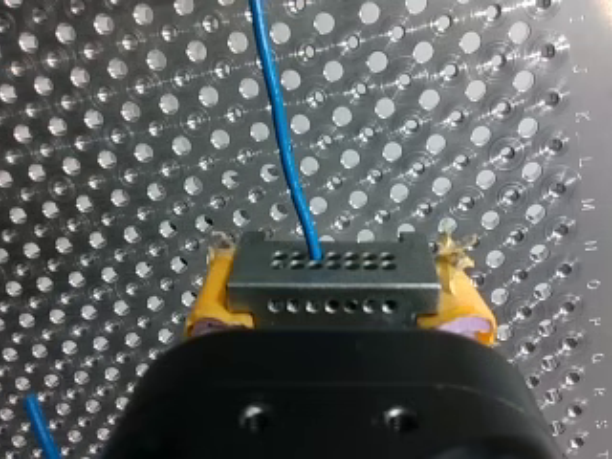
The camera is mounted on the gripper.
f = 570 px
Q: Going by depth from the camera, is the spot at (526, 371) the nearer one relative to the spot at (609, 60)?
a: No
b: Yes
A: a
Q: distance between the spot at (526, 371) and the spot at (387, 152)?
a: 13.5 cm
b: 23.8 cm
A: a
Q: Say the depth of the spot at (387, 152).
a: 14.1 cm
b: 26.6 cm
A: b
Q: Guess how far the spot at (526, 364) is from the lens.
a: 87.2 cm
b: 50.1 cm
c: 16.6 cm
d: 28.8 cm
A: d
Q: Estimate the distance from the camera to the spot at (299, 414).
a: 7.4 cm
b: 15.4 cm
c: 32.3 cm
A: a
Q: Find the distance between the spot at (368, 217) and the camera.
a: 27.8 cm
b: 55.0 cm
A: a
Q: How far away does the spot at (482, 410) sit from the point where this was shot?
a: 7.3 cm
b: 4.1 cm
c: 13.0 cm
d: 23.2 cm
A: a
